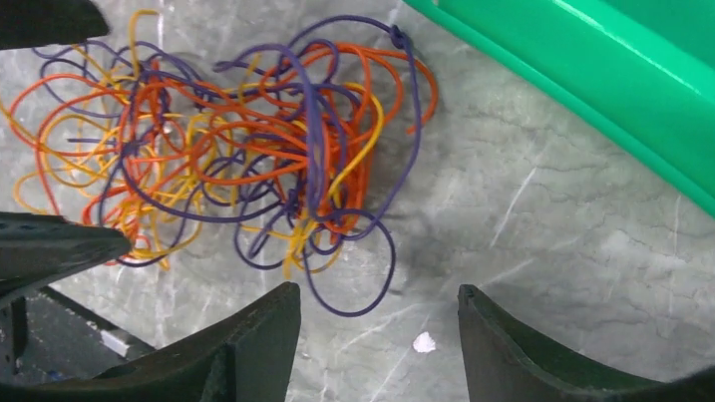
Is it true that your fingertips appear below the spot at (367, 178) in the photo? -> yes
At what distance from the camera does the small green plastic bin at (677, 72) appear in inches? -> 3.4 inches
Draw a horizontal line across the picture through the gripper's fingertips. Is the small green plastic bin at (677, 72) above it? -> yes
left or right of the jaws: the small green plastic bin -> right
